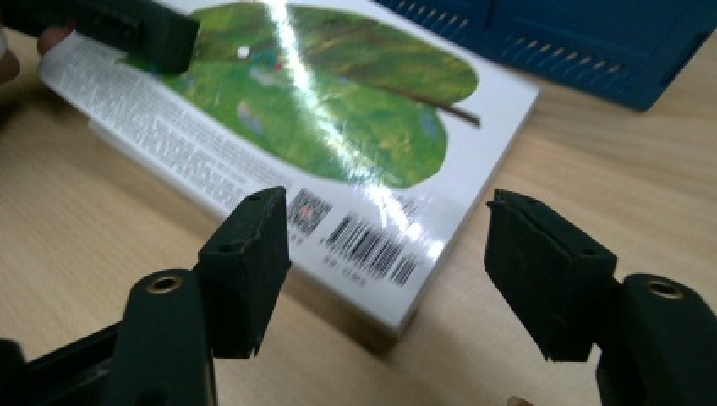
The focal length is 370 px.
- Provide the 3D position vector of the book in the camera's frame, axes x right, y down, z forward, in mm.
= -13, -42, 155
- Hey, could you tell me where the barcode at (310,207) sits relative to the gripper camera? Give me x, y, z in mm, with the axes defined as x right, y down, z forward.
= -17, 1, 133
